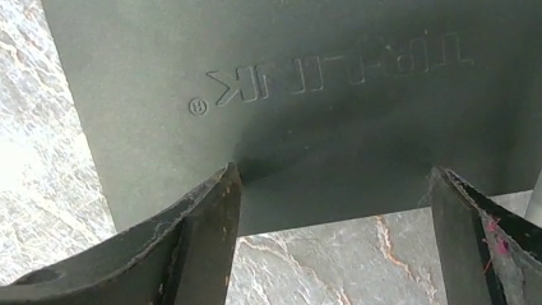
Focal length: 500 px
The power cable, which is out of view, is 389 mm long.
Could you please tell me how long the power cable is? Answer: The power cable is 389 mm long.
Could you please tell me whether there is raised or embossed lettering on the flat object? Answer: Yes, there is lettering on it.
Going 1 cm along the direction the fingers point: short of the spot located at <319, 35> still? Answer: Yes.
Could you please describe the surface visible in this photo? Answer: It is a pale, marble-like surface with grey and brownish veins.
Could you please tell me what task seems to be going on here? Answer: A gripper with open jaws seems to be positioned over a flat, dark object, possibly to pick it up or move it.
